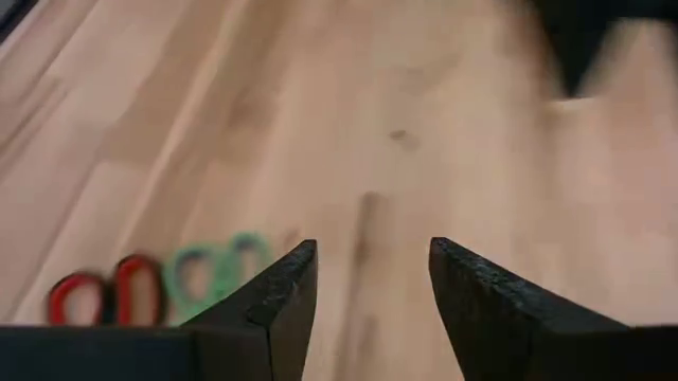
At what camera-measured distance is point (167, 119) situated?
313 millimetres

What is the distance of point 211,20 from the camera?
14.68 inches

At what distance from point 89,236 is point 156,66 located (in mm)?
179

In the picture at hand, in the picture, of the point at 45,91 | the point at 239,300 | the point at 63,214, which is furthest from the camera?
the point at 45,91

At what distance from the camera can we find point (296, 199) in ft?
0.95

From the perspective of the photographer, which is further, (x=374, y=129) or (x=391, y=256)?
(x=374, y=129)

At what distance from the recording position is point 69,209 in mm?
269

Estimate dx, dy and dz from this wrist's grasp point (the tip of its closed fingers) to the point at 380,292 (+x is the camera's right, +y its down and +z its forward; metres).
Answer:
(0.021, 0.059, 0.154)

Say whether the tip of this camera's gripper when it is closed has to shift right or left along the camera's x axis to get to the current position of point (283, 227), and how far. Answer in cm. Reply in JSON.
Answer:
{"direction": "left", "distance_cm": 5.7}

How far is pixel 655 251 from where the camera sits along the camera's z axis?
0.30m

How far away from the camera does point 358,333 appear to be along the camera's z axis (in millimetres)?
249

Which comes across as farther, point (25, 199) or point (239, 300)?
point (25, 199)

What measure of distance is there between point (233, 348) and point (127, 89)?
0.36 metres

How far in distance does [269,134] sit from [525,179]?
24.4 centimetres

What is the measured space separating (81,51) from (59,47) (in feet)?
0.07

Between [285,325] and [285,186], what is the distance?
0.23 m

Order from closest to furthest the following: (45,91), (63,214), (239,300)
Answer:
(239,300) < (63,214) < (45,91)

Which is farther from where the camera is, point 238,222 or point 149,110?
point 149,110

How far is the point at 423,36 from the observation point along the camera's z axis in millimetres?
392

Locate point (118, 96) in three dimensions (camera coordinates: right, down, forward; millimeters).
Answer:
(-210, -90, 319)

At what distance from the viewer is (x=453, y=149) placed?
0.33 metres

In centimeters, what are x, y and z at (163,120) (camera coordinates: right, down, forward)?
(-16.3, -6.6, 31.2)

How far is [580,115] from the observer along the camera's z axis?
0.36 m

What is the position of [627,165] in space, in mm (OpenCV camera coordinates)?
(290, -27, 340)

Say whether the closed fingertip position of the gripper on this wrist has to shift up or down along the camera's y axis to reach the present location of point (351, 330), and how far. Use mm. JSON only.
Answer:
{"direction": "down", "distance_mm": 83}

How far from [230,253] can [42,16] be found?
0.34 metres

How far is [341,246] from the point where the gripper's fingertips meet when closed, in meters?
0.17
